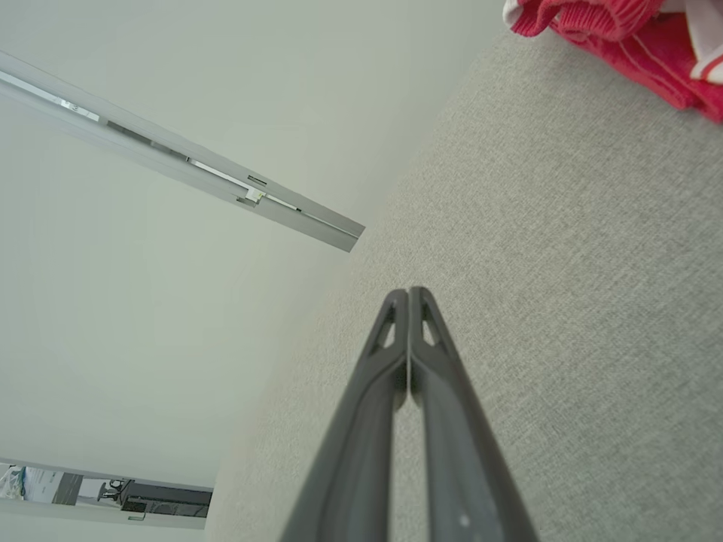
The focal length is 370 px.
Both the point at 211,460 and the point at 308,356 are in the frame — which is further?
the point at 211,460

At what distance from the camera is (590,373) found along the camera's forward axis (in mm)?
144

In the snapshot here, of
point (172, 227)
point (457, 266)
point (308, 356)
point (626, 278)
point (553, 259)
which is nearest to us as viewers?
point (626, 278)

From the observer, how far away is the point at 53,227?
2.482ft

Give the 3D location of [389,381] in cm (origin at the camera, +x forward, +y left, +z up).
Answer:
(7.5, -0.6, -2.2)

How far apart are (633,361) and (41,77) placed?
86.0cm

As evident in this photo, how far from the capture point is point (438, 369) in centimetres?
7.5

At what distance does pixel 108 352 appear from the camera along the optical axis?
0.929 metres

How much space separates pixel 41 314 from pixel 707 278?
110.8 centimetres

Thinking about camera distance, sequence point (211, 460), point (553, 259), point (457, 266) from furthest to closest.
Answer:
1. point (211, 460)
2. point (457, 266)
3. point (553, 259)

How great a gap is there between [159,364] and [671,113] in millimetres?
1077

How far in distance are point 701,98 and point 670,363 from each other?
108 millimetres

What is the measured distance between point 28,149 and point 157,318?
1.323ft

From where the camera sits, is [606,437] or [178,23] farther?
[178,23]

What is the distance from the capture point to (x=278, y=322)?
3.053 feet

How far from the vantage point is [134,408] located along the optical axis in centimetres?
103.4

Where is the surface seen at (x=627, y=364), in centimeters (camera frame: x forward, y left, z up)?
(13.3, -10.2, -3.6)

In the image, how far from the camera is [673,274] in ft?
0.424

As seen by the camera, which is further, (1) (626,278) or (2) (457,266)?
(2) (457,266)

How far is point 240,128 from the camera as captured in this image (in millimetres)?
687

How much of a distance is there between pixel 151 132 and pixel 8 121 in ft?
0.759

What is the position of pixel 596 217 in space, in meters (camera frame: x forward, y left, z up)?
(0.167, -0.111, 0.026)

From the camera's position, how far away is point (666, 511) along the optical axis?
108mm
